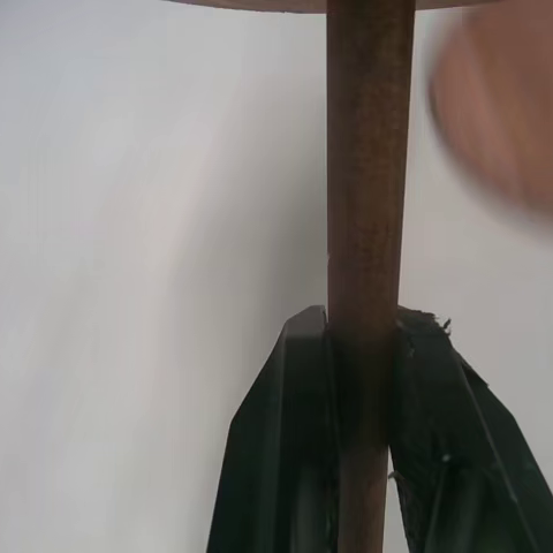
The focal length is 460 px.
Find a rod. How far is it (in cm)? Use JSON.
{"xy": [369, 31], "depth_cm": 6.6}
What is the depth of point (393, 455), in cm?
8.1
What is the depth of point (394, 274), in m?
0.079
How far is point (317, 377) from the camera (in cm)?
7.1
